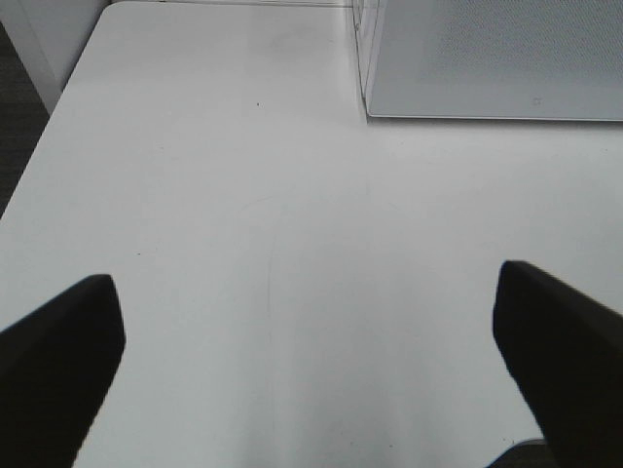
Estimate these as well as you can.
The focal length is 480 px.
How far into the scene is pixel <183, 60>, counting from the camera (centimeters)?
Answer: About 61.2 centimeters from the camera.
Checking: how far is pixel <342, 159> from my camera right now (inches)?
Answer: Somewhere near 20.0 inches.
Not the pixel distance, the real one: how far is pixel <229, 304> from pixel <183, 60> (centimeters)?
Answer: They're about 35.6 centimeters apart.
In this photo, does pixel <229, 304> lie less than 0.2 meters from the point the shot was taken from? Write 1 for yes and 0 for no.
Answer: 0
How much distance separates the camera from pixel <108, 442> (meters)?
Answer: It's 0.329 meters away.
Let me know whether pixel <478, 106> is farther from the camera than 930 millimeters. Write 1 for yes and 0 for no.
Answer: 0
